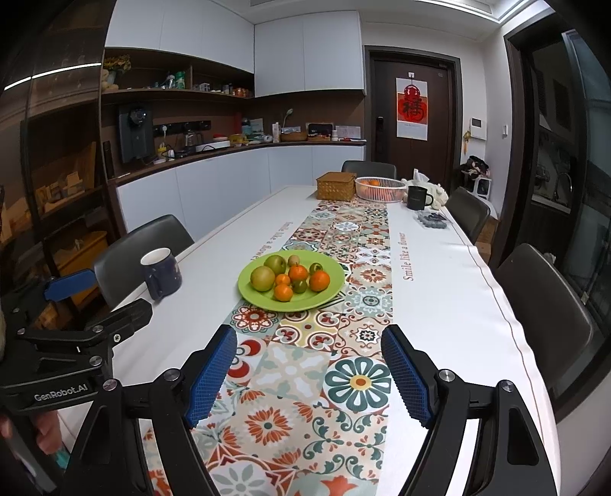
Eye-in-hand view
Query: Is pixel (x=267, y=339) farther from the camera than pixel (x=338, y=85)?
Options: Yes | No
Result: No
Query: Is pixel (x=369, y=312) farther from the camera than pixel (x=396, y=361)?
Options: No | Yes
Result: Yes
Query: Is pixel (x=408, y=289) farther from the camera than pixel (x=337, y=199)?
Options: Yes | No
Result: No
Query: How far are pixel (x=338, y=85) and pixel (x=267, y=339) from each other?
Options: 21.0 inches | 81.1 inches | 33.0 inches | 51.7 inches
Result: 81.1 inches
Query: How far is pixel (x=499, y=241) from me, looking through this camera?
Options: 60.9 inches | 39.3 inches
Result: 60.9 inches
